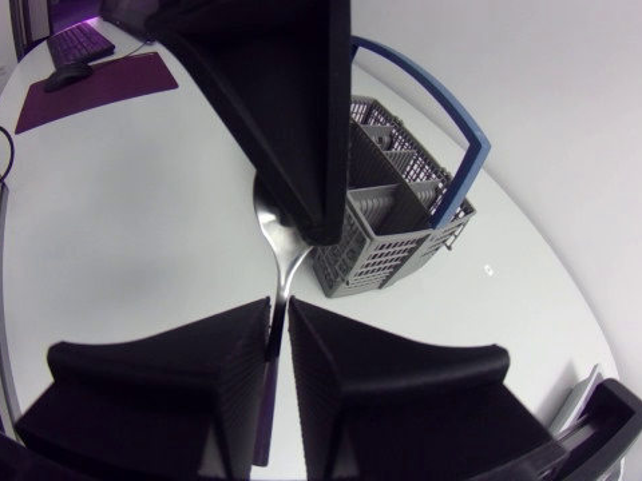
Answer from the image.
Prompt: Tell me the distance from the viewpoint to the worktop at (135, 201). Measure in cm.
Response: 32.1 centimeters

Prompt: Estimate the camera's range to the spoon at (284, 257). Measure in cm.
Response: 10.5 centimeters

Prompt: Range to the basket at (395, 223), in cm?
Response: 30.7 centimeters

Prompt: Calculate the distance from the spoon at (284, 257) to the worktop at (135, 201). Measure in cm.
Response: 30.7 centimeters

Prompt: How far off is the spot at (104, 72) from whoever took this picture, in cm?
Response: 47.6 centimeters

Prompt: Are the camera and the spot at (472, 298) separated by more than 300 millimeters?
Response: Yes

